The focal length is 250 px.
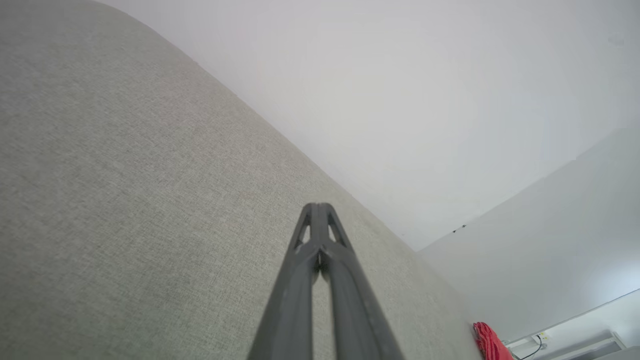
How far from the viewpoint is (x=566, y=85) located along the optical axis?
1.904 feet

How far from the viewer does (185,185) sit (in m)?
0.23

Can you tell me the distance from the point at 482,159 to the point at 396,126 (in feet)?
0.92

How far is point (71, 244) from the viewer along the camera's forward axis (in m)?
0.14

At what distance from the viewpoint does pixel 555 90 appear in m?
0.59

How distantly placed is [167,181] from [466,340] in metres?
0.59

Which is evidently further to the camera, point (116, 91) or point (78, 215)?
point (116, 91)

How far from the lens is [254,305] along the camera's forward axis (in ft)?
0.67

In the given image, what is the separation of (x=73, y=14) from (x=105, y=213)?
0.30 metres

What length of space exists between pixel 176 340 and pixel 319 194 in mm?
275

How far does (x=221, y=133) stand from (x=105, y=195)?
6.56 inches

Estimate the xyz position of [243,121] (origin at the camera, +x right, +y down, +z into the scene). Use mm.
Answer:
(-124, -80, 395)

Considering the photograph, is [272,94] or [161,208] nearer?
[161,208]

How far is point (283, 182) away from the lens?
0.35 metres

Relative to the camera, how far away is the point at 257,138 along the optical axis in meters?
0.39

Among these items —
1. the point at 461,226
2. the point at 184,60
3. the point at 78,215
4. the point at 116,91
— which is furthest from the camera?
the point at 461,226

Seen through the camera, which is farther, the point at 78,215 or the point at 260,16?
the point at 260,16

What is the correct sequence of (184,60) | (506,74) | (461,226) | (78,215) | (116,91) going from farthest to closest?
(461,226) > (506,74) > (184,60) > (116,91) > (78,215)

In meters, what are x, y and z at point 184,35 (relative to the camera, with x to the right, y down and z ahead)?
(-0.306, -0.304, 0.544)

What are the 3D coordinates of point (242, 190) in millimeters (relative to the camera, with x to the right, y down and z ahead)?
(-89, 22, 278)

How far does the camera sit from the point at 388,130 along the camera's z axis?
656mm

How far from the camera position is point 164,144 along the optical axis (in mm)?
245

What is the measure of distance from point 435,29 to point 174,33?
1.877 feet
